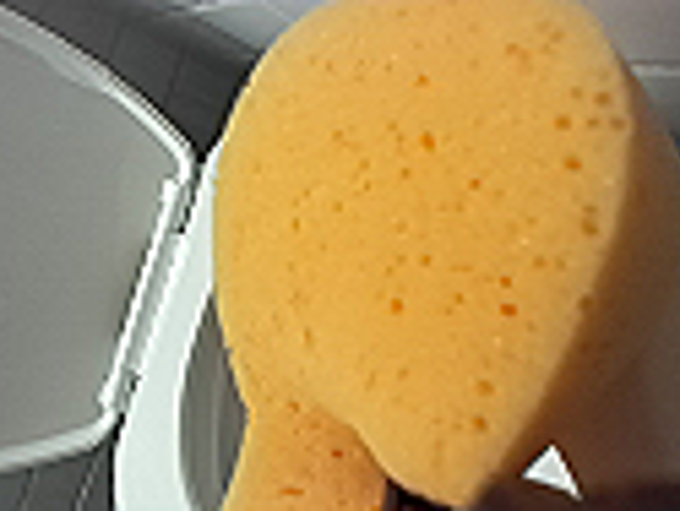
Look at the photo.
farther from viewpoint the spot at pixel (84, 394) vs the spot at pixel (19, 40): spot at pixel (84, 394)
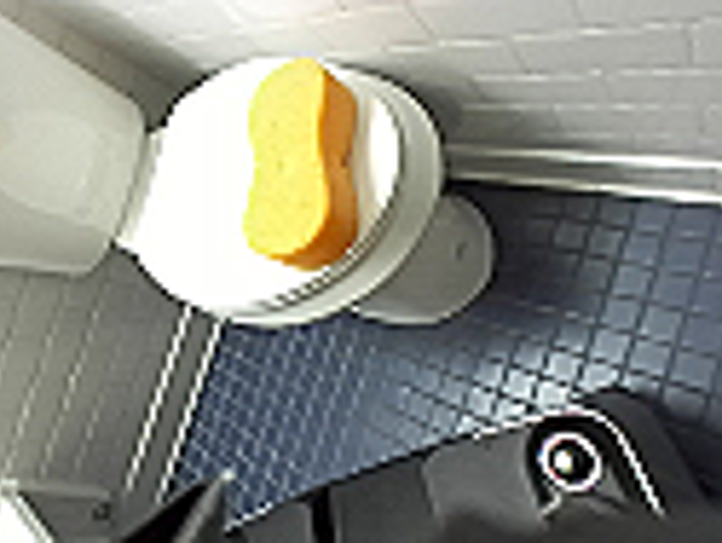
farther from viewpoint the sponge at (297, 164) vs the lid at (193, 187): lid
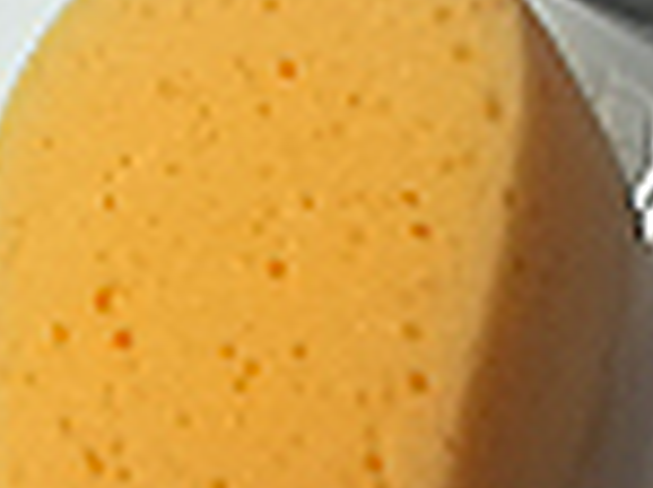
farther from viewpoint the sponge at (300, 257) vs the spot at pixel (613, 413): spot at pixel (613, 413)
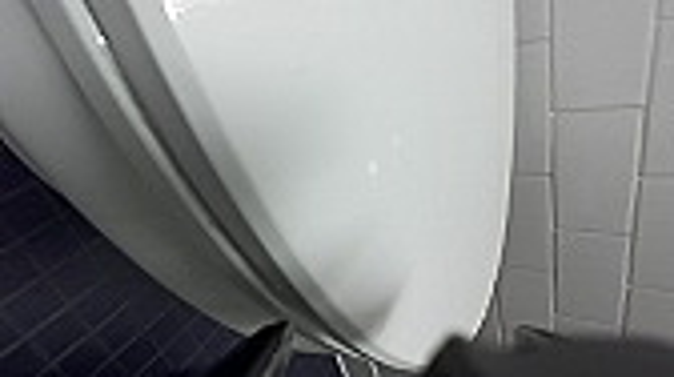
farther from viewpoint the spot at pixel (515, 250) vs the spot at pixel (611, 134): spot at pixel (515, 250)
